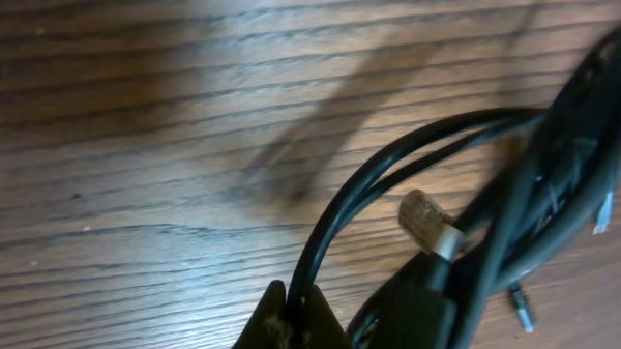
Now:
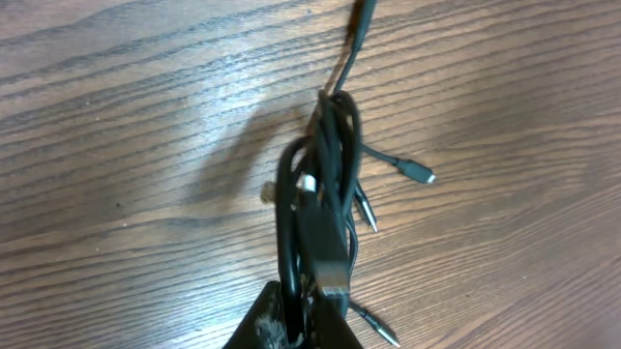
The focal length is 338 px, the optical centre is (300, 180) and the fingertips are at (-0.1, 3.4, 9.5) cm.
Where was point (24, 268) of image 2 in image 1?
out of view
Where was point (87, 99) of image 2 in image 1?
out of view
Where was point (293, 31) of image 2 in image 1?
out of view
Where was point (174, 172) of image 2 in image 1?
[181, 153]
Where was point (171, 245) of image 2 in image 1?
[163, 264]
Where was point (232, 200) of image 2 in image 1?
[267, 206]
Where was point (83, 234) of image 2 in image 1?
[8, 239]
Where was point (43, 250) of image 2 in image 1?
out of view
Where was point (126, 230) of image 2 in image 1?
[89, 237]
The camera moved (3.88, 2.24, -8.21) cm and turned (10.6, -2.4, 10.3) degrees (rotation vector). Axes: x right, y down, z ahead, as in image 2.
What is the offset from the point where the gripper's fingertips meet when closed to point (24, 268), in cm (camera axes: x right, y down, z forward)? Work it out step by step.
In image 1: out of view, so can't triangulate
Depth ≈ 17.4 cm
Right of the camera ≈ -14.4 cm
Down from the camera ≈ 4.6 cm
From the fingertips = (right, down, depth) - fingertips = (-14.4, 4.6, 17.4) - (-0.1, 3.4, 9.5) = (-14.3, 1.2, 7.9) cm
Is that point where the fingertips would close? no
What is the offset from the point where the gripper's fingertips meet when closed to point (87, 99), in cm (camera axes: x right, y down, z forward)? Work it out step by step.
In image 1: out of view, so can't triangulate
Depth ≈ 17.2 cm
Right of the camera ≈ -11.0 cm
Down from the camera ≈ -4.2 cm
From the fingertips = (right, down, depth) - fingertips = (-11.0, -4.2, 17.2) - (-0.1, 3.4, 9.5) = (-10.9, -7.6, 7.7) cm
Is that point where the fingertips would close? no
